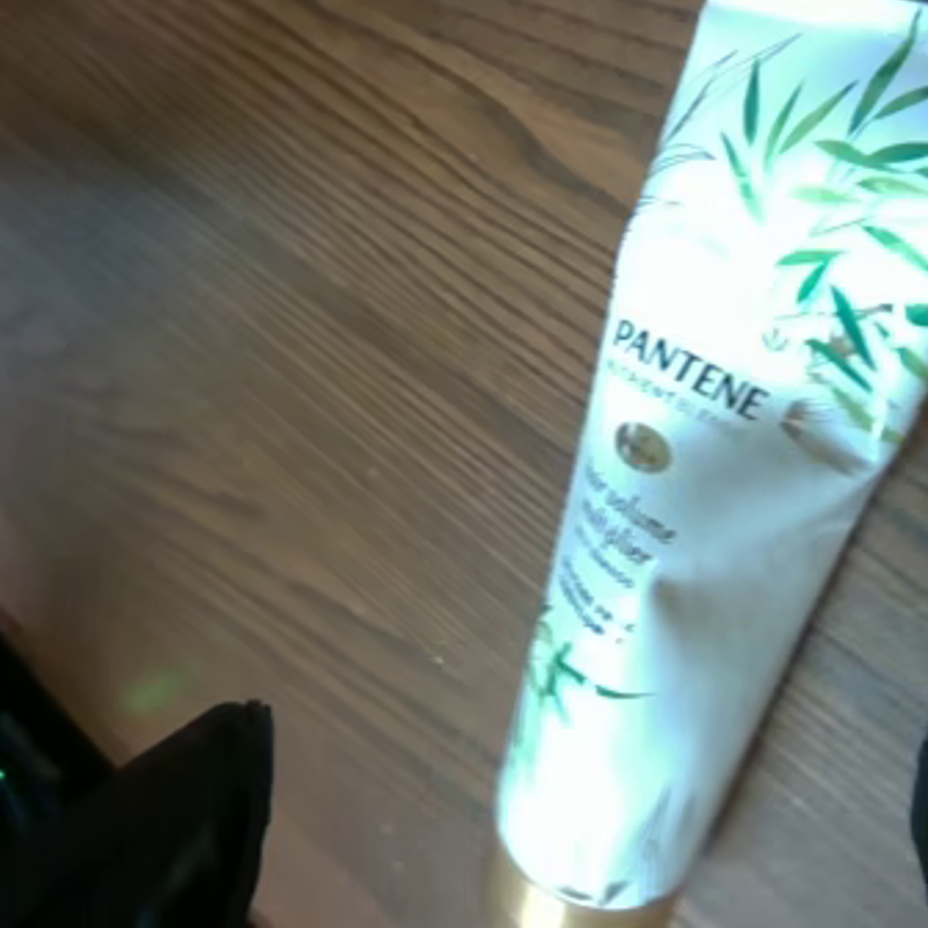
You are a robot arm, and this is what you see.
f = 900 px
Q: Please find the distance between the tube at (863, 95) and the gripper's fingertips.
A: 10.4 cm
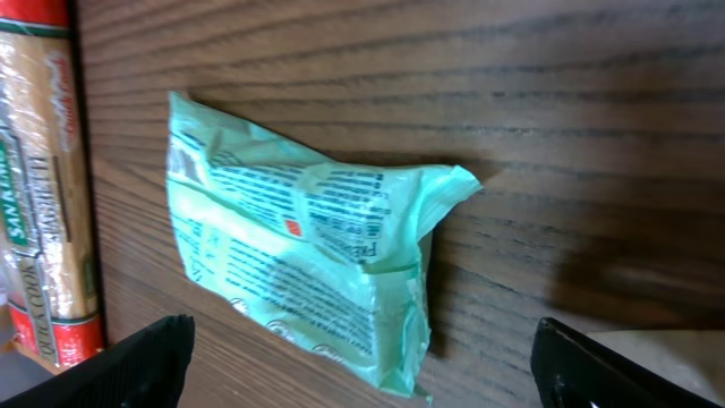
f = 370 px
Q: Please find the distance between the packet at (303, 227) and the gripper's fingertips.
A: 3.5 cm
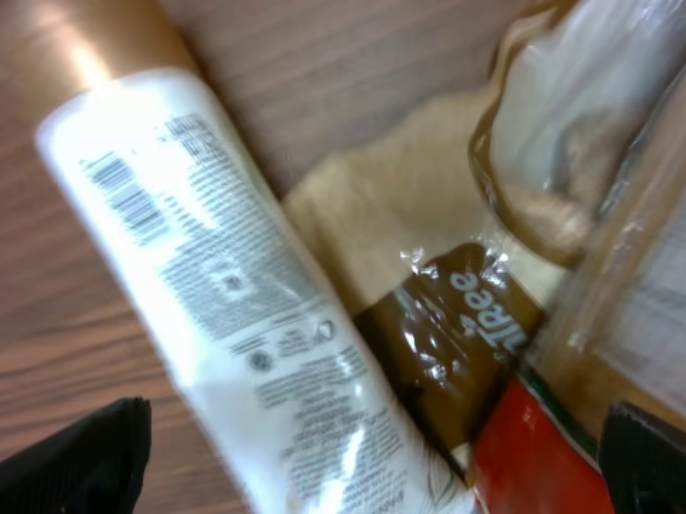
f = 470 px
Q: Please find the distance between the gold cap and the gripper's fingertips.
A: 11.6 cm
